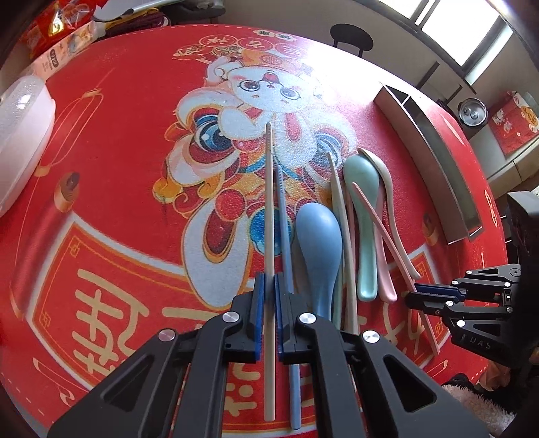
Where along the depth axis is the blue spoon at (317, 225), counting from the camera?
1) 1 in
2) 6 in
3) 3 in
2) 6 in
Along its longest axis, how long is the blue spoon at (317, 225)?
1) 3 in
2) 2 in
1) 3 in
